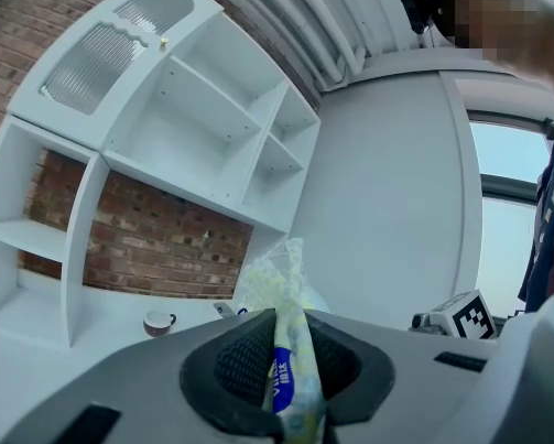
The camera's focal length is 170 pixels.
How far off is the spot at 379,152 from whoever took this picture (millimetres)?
914 millimeters or so.

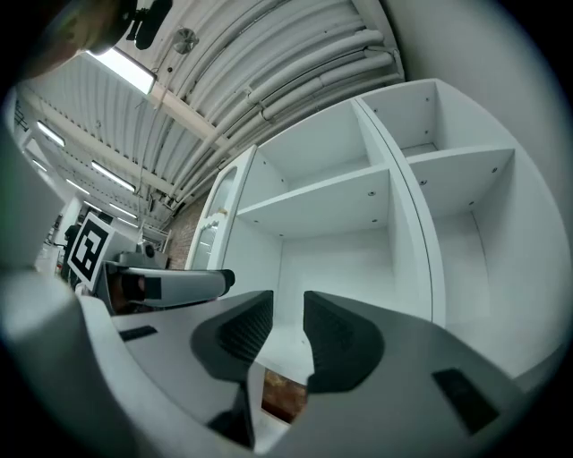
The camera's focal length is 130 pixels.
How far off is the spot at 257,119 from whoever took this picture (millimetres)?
911 millimeters or so.

